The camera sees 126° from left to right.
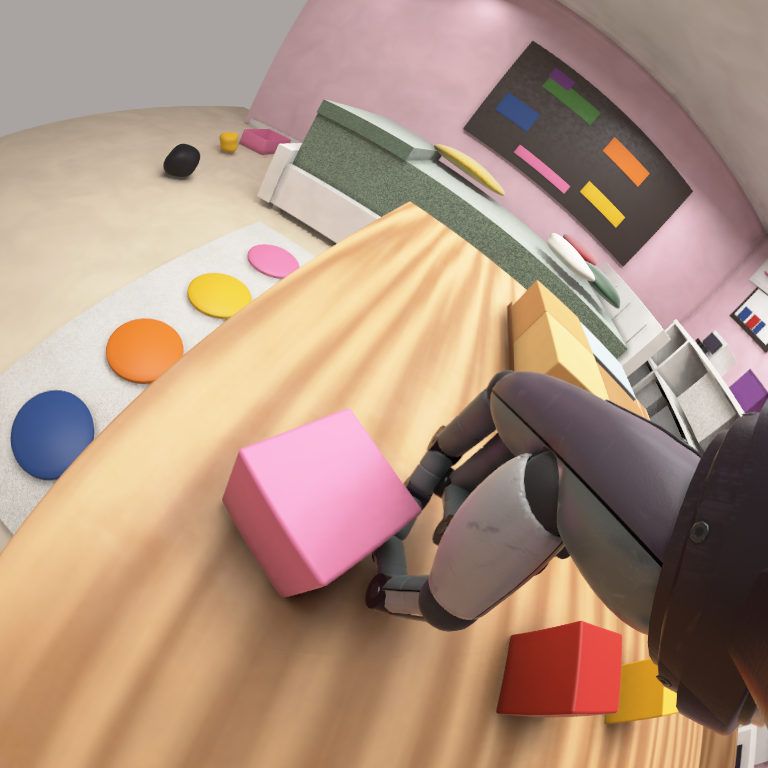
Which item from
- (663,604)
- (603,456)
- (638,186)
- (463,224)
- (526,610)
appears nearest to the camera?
(663,604)

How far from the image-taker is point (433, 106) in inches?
97.72

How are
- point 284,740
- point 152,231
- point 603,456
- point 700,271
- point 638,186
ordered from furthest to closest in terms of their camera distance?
point 700,271
point 638,186
point 152,231
point 284,740
point 603,456

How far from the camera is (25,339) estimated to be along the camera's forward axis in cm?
69.7

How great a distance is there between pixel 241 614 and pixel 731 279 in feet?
14.83

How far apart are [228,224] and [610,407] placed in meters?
1.97

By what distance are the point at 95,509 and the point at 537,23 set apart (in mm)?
3890

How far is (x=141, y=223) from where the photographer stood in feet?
4.17

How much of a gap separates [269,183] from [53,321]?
1473 mm

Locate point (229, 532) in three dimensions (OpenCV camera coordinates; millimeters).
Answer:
(-71, 68, 139)

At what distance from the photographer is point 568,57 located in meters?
1.79

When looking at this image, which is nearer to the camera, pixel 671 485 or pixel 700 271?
pixel 671 485

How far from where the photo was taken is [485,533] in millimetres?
78

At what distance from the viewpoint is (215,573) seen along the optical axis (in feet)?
0.41

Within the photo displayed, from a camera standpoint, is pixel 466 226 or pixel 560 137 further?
pixel 560 137

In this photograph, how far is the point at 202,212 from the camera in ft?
5.12

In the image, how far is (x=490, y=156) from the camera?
103.96 inches

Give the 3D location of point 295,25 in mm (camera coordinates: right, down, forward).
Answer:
(-908, -3680, 2127)

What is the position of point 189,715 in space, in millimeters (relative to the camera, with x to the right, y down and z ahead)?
(-77, 131, 77)

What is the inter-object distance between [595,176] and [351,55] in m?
2.59

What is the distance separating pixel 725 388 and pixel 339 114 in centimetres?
259.8

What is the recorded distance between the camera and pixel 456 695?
133 mm

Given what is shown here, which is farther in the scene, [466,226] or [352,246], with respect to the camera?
[466,226]
